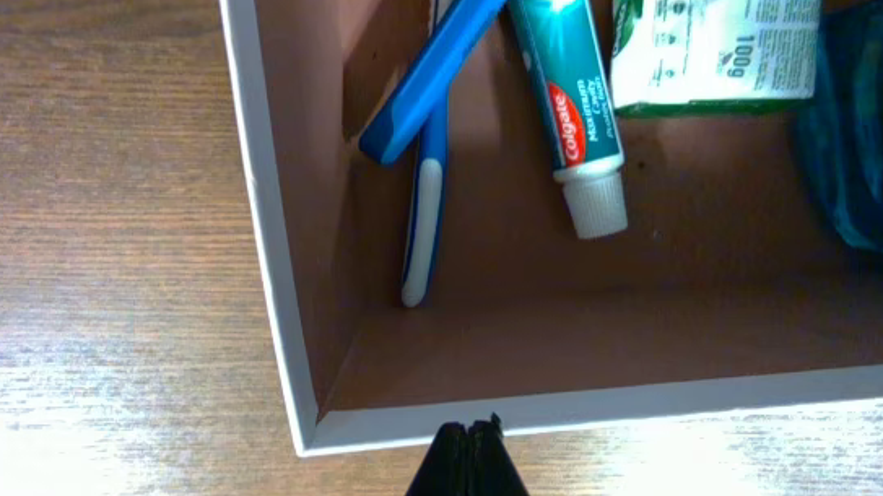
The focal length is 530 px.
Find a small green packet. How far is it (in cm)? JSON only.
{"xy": [716, 26], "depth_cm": 14.1}
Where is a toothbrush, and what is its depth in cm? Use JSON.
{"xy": [430, 171], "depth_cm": 16.6}
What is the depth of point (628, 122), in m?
0.17
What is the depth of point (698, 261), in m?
0.18
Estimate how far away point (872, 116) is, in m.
0.14
